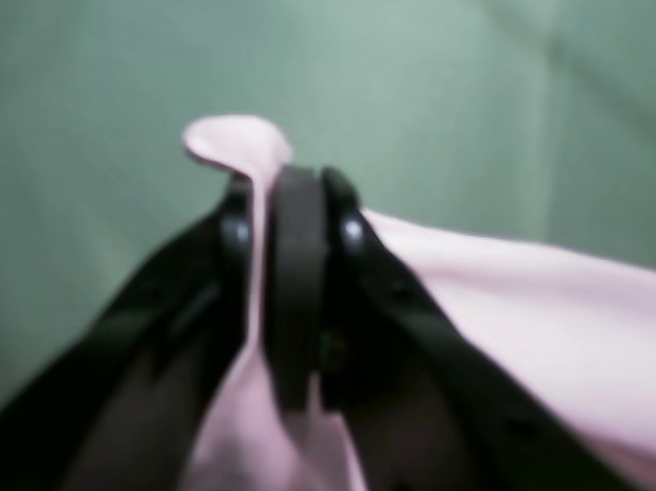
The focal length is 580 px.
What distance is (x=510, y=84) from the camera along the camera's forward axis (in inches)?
10.95

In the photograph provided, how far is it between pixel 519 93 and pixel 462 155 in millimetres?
45

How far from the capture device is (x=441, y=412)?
0.228 ft

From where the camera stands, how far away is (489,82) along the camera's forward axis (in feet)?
0.910

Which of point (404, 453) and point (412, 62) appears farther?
point (412, 62)

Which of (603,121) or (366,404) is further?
(603,121)

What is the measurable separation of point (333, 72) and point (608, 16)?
0.475 ft

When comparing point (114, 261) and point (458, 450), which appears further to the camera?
point (114, 261)

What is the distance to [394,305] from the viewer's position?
0.280 feet

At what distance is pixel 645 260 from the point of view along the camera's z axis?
0.255m

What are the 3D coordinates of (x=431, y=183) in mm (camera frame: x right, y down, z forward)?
(44, -27, 255)

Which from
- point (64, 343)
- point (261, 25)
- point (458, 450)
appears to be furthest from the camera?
point (261, 25)

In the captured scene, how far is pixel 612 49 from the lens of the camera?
0.957 ft

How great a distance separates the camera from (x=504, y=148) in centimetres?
26.6

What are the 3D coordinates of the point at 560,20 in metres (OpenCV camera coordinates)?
(0.114, -0.111, 0.294)

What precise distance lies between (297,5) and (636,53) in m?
0.167

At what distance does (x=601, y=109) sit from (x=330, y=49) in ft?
0.424

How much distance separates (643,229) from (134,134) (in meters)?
0.224

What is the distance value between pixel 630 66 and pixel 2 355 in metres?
0.308

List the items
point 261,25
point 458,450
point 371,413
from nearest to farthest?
point 458,450 → point 371,413 → point 261,25

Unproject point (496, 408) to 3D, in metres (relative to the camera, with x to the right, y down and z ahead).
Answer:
(0.019, 0.019, 0.067)

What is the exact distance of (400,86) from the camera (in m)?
0.270

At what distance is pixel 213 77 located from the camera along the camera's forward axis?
0.850ft
